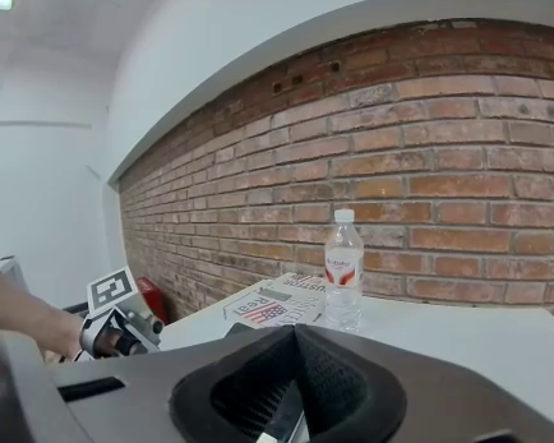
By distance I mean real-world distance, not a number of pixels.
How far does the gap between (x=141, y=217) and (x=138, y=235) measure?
220mm

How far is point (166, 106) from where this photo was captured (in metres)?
0.73

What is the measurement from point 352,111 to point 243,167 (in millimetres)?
406

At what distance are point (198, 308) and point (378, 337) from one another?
3.221 ft

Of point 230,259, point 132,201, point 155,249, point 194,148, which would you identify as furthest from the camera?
point 132,201

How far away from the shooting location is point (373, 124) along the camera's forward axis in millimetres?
411

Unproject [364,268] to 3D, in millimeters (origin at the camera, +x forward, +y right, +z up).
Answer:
(450, 221, -119)

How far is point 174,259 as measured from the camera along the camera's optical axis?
1107 millimetres

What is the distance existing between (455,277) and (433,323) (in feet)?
0.40

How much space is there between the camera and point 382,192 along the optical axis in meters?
0.41

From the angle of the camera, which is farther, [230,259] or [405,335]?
[230,259]

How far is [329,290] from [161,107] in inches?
39.59

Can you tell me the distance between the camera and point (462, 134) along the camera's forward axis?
0.29 meters

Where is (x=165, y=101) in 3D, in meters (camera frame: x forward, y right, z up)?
(0.737, -0.504, 0.537)

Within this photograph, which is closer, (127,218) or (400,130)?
(400,130)

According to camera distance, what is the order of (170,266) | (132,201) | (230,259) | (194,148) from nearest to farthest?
1. (230,259)
2. (194,148)
3. (170,266)
4. (132,201)

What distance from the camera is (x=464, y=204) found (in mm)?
305

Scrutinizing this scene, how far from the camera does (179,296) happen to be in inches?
44.93

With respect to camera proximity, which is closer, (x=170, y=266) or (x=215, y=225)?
(x=215, y=225)

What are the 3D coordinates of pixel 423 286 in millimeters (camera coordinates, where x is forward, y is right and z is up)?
(365, 340, -151)

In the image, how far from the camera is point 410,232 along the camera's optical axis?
1.249ft

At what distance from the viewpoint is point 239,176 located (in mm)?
694

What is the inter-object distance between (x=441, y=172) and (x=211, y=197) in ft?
2.60
